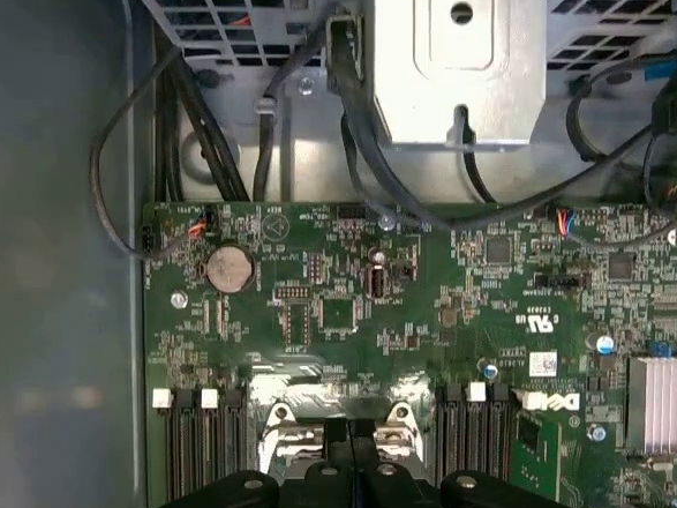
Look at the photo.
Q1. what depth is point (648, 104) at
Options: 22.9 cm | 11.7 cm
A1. 22.9 cm

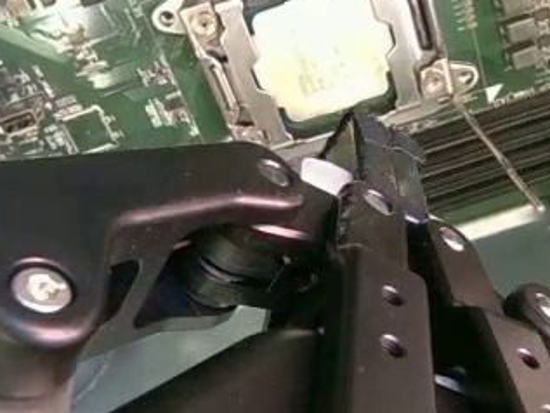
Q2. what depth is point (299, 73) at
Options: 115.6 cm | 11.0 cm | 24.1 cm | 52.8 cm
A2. 24.1 cm

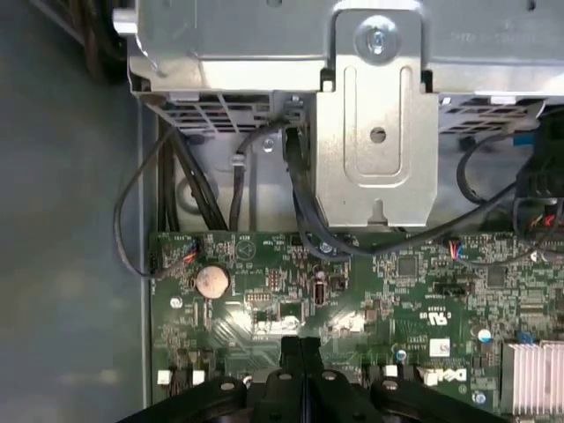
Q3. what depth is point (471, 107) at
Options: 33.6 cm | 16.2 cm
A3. 16.2 cm

